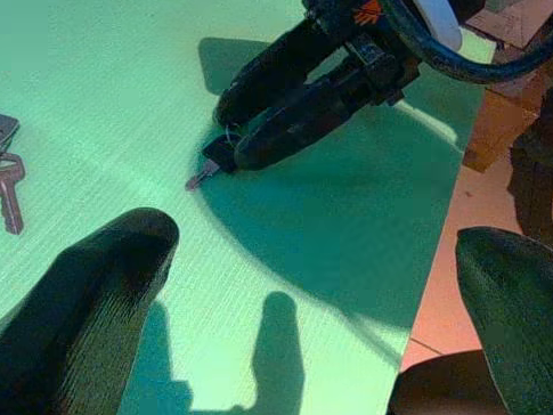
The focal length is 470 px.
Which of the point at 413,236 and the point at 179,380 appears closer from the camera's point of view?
the point at 179,380

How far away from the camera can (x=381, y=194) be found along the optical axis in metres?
0.252

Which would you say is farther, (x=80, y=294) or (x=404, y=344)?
(x=404, y=344)

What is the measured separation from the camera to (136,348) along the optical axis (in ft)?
0.282

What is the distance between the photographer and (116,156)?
22.4 centimetres

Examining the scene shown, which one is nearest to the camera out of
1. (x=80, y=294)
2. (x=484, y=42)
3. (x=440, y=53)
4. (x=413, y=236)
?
(x=80, y=294)

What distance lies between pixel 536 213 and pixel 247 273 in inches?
38.66

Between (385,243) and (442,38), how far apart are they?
10.4 cm

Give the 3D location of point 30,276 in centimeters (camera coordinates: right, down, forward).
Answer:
(-9.9, 2.8, 18.3)

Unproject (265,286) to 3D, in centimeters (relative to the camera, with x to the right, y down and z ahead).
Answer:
(-0.5, 3.6, 20.9)

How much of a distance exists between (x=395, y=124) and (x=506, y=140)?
79.1cm

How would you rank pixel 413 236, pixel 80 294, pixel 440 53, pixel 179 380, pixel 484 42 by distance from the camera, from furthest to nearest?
pixel 484 42 → pixel 413 236 → pixel 179 380 → pixel 440 53 → pixel 80 294

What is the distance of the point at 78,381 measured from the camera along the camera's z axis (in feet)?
0.207

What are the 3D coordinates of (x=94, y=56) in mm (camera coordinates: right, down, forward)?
(-103, -85, 257)

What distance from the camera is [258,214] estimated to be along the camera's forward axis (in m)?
0.228

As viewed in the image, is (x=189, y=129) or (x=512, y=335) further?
(x=189, y=129)

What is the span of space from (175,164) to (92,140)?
0.137 ft

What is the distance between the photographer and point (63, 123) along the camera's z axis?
0.227 metres

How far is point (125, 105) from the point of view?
0.798 ft

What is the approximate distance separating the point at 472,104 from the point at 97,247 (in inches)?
11.74

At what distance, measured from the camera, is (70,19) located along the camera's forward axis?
269mm

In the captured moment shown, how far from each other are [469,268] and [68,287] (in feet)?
0.248

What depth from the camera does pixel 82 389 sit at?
0.213ft
